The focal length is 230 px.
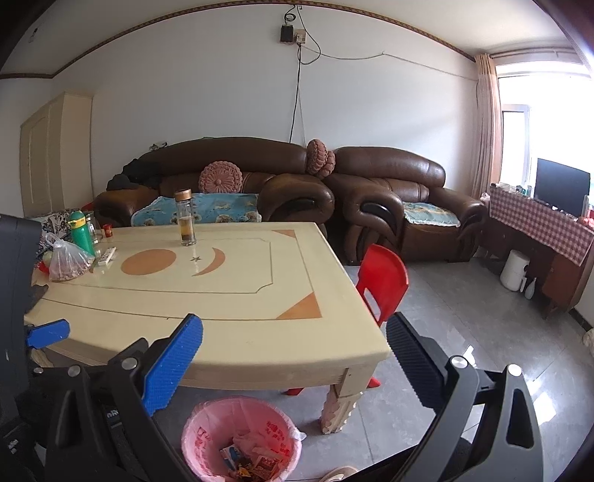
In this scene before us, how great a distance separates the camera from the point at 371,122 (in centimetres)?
208.3

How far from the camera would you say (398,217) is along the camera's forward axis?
153.5 cm

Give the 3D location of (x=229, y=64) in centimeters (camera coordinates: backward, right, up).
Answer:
(-172.2, -66.6, 178.0)

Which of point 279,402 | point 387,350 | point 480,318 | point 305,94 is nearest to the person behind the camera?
point 387,350

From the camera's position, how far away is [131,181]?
4.930 feet

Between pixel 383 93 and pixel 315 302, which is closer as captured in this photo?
pixel 315 302

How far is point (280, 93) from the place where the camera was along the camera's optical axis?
6.249ft

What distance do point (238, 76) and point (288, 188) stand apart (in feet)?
4.79

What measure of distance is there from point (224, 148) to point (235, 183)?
0.39 m

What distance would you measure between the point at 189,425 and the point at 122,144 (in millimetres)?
2719

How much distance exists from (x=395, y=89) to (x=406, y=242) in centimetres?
175.7

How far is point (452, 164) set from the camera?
2292 mm

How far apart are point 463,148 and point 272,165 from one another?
2458 millimetres

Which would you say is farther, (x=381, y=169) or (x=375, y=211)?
(x=381, y=169)

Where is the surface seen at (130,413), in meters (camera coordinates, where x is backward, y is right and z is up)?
(-0.045, -0.057, -0.058)

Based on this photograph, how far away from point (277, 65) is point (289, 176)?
124.6 cm

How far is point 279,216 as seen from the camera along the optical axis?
1450 millimetres

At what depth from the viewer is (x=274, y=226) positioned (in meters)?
1.00

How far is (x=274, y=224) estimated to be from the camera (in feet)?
3.38

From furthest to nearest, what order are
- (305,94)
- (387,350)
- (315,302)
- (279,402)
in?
(305,94), (279,402), (315,302), (387,350)

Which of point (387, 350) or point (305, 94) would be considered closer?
point (387, 350)

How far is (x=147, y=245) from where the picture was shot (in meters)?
0.77

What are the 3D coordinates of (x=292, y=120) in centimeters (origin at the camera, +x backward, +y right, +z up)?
(-201.9, -3.9, 118.0)
